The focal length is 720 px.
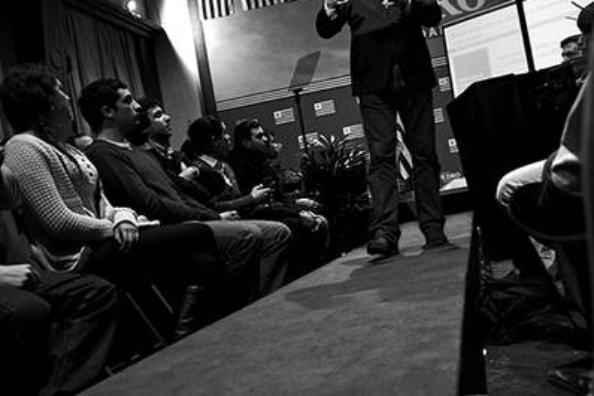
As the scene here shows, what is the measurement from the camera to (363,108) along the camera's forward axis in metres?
2.98

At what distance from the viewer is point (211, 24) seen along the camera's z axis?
26.4ft

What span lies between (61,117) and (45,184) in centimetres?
32

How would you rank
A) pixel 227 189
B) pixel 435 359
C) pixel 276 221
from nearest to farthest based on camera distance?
1. pixel 435 359
2. pixel 276 221
3. pixel 227 189

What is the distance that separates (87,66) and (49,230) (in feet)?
16.2

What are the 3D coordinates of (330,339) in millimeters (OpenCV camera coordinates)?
(76, 315, 1599)

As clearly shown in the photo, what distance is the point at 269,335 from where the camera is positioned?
1.80 m

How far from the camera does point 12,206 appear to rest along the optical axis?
2343 millimetres

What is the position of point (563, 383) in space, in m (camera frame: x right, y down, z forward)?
(0.67, 0.47, 1.75)

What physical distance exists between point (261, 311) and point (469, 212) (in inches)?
152

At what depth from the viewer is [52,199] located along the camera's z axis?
2302 mm

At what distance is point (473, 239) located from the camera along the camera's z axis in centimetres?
284

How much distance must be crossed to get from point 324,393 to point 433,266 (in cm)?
129

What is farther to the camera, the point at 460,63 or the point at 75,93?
the point at 75,93

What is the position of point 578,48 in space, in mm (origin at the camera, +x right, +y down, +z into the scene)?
(1285, -685, 3160)

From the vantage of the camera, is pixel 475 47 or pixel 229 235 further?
pixel 475 47

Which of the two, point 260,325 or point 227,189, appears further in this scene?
point 227,189

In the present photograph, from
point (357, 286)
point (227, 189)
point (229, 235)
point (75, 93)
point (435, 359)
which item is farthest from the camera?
point (75, 93)

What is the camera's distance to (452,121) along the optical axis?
3.22 metres

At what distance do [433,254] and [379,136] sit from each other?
55cm

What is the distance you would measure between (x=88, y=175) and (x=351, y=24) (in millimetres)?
1256

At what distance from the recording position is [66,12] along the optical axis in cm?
666

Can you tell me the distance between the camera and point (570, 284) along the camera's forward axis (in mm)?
2141
